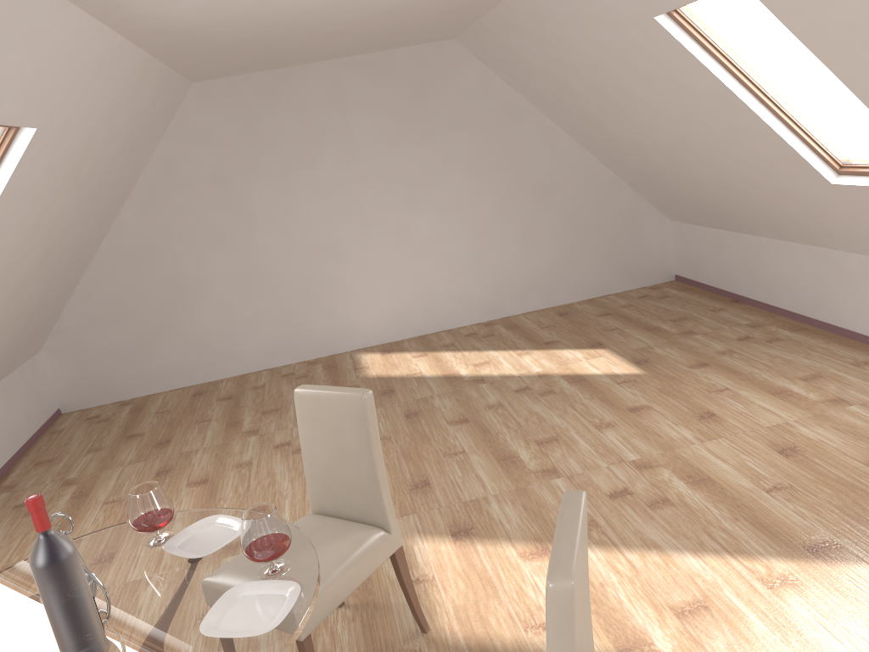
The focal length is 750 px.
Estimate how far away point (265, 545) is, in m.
1.984
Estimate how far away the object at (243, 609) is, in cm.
188.6
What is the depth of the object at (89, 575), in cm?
194.0
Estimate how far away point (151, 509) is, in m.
2.280
